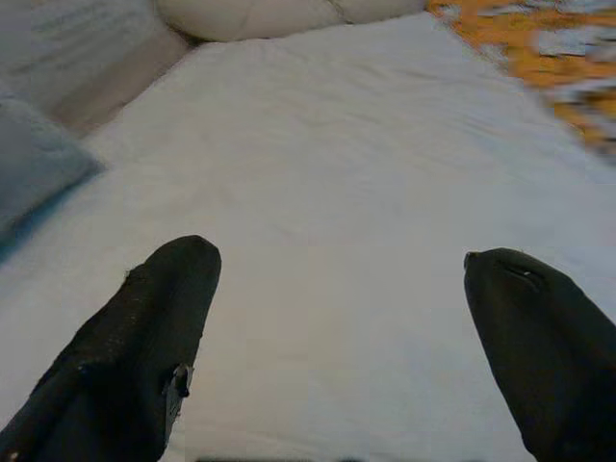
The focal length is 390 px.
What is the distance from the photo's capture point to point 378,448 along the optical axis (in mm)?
253

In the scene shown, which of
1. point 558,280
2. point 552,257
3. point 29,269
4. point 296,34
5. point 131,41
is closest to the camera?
point 558,280

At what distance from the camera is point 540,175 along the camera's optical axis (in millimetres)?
425

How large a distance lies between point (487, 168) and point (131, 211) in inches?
16.44

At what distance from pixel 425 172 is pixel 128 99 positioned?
64.4 centimetres

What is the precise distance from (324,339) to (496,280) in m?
0.226

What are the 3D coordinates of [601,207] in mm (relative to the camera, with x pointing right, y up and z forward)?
(276, 24, 372)

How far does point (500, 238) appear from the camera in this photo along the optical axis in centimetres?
35.8

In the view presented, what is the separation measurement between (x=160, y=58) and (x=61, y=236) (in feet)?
2.090

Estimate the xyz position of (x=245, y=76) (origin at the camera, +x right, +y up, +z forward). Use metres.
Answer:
(-0.144, 0.336, 0.840)

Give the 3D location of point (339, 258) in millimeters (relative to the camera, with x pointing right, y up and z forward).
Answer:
(25, -24, 362)

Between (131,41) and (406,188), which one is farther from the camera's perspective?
(131,41)

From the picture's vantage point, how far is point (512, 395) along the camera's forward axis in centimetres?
7.9

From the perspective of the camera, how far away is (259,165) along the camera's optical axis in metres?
0.517

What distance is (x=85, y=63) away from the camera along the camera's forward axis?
2.318 feet

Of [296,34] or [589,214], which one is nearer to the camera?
[589,214]

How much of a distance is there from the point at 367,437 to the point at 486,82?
602 mm

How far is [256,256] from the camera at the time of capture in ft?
1.234

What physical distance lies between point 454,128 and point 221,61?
2.160 ft

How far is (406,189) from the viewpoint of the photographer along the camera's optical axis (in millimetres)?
436

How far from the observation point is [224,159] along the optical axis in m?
0.540

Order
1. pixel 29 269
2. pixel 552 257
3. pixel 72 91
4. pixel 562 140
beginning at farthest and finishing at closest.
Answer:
1. pixel 72 91
2. pixel 562 140
3. pixel 29 269
4. pixel 552 257

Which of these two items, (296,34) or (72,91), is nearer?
(72,91)
